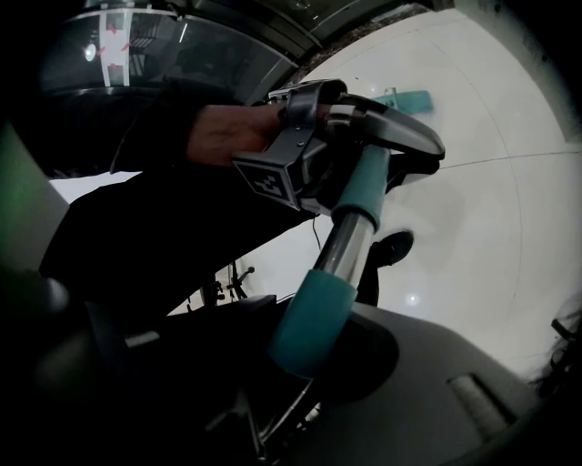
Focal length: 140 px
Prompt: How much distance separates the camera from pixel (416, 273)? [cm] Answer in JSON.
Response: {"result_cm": 39.1}

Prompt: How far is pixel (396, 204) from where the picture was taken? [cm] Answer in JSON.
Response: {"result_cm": 44.0}

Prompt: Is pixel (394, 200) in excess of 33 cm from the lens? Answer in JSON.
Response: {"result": true}

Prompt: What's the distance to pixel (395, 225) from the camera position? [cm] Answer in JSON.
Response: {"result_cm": 45.0}

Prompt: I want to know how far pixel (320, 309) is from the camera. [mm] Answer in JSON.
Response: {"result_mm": 62}

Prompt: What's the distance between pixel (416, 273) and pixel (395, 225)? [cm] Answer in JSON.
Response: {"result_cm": 20.0}

